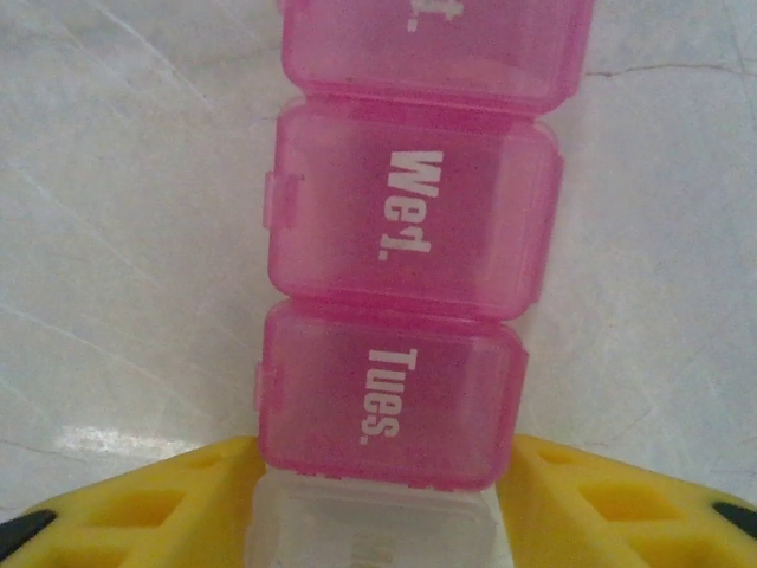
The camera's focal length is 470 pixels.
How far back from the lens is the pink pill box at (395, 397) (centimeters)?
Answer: 7.1 cm
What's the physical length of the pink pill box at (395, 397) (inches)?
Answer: 1.6 in
